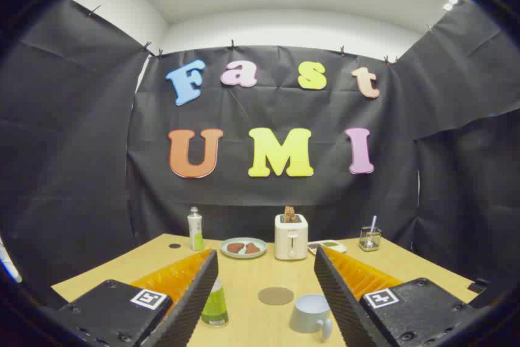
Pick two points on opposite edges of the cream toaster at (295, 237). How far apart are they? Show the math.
Actual span ≈ 11.8 cm
Edge pixels: (274, 237), (307, 237)
Apparent span = 307 - 274 = 33 px
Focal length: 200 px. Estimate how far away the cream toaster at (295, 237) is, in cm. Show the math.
Depth = focal length × actual span / apparent span = 200 × 11.8 / 33 = 71.5 cm
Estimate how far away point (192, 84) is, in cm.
109.6
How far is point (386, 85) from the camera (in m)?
1.108
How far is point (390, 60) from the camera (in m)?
1.146
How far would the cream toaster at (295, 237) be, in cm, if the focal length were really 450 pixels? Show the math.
Depth = focal length × actual span / apparent span = 450 × 11.8 / 33 = 160.9 cm
